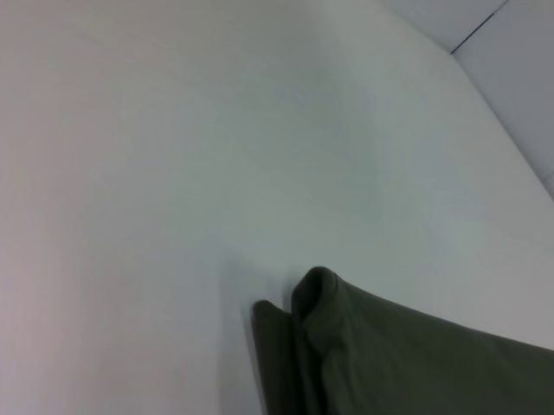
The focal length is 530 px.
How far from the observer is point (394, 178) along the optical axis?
55.1 cm

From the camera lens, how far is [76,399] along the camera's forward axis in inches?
8.20

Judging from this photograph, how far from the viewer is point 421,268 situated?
1.521 ft

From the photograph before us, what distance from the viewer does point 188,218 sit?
0.312m

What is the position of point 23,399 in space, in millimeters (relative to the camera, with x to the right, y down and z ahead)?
(-91, 70, 197)

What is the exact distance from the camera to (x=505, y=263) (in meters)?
0.603

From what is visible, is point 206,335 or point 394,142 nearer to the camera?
point 206,335

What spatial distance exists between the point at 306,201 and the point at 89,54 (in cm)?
18.6

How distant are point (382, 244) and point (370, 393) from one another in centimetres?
15.9

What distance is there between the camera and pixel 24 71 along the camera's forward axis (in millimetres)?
302

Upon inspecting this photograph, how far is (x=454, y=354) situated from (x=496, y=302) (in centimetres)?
14.5

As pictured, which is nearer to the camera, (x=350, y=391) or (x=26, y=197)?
(x=26, y=197)

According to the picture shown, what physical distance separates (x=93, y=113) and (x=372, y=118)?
1.255 ft

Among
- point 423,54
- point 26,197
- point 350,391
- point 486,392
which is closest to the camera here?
point 26,197

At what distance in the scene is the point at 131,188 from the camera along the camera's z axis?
298mm

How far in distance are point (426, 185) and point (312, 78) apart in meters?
0.176

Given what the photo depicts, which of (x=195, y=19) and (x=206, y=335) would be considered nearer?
(x=206, y=335)

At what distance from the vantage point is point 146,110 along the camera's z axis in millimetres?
353

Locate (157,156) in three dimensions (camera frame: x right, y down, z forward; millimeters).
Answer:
(-71, -34, 330)

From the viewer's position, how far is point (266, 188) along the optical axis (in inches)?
15.13

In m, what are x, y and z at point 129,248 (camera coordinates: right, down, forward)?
(-0.072, 0.019, 0.270)

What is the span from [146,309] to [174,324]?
0.62 inches

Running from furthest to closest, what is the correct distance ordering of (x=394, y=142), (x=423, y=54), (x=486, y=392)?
(x=423, y=54) > (x=394, y=142) > (x=486, y=392)
